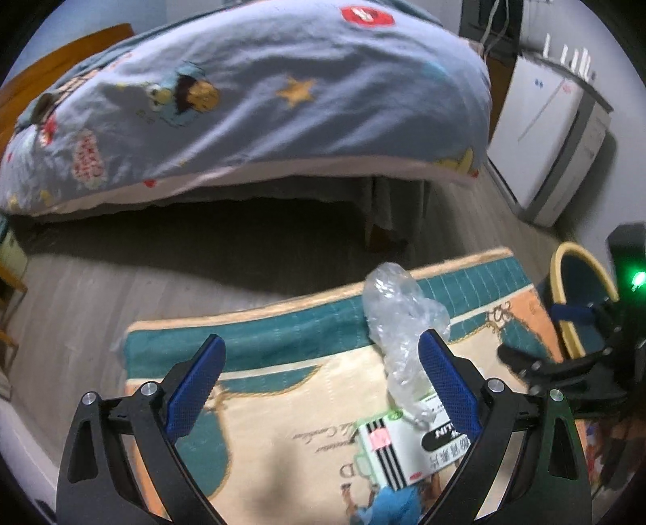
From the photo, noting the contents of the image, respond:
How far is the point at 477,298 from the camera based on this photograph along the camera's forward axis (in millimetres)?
249

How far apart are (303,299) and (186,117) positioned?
349 millimetres

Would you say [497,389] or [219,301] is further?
[219,301]

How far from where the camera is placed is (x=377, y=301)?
20.0 cm

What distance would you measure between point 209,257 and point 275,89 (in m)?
0.420

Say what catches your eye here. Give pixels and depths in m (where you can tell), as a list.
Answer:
- bed (242,93): 0.283 m
- wooden floor (101,291)

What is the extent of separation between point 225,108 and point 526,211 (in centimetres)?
94.9

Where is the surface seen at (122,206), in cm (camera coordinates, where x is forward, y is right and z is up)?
(48.9, -54.0, 16.1)

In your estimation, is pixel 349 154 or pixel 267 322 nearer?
pixel 267 322

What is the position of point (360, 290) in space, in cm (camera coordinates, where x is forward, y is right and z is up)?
(25.3, 3.8, -2.4)

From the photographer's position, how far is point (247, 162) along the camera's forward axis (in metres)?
0.334

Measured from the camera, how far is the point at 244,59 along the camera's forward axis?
252 millimetres

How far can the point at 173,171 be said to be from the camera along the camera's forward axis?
35.9cm

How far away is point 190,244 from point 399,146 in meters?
0.549

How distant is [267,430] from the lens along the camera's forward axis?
0.178 m

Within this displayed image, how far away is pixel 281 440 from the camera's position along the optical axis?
0.568 feet

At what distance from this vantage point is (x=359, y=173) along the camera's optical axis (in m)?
0.330

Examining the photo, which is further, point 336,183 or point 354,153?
point 336,183
